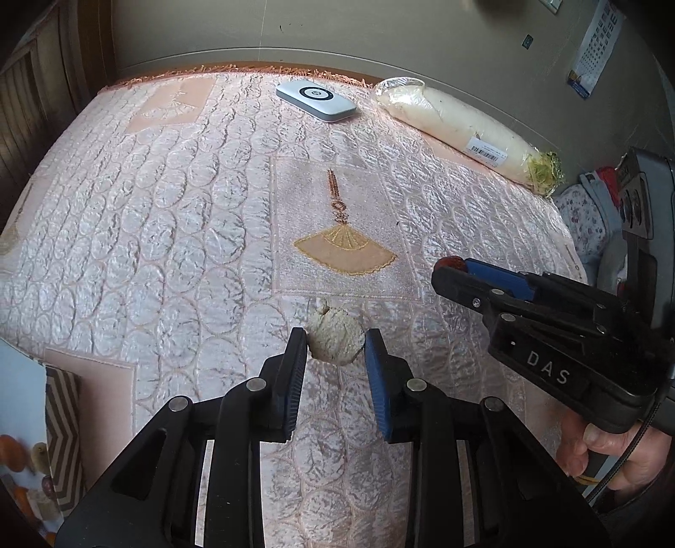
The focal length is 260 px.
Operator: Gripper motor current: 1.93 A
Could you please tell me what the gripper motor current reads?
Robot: The gripper motor current reads 1.93 A.
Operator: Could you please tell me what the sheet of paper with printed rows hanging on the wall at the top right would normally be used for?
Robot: Keeping track of dates
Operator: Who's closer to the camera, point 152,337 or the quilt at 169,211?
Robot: point 152,337
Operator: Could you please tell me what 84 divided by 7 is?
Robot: Twelve
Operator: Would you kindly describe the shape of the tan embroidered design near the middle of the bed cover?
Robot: It is shaped like an open hand fan.
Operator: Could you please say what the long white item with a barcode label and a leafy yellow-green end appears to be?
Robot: It appears to be a vegetable wrapped in clear plastic, such as a radish or a cabbage.
